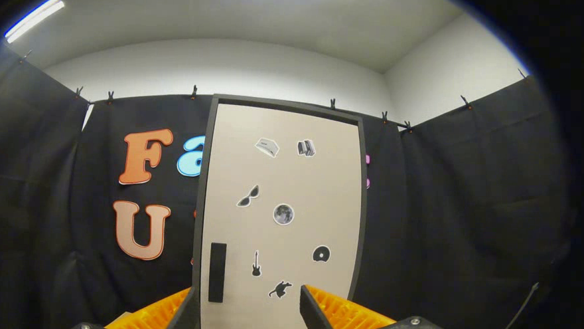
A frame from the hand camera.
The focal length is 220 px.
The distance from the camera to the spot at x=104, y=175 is 29.2 in.
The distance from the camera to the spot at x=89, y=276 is 20.8 in.
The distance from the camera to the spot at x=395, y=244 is 41.0 in.
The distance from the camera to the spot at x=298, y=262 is 15.4 in.
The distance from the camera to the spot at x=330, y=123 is 20.1 in.
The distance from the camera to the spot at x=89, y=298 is 18.5 in.
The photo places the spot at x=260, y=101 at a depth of 18.7 in.
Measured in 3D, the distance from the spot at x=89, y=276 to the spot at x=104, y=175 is 22.7 in.
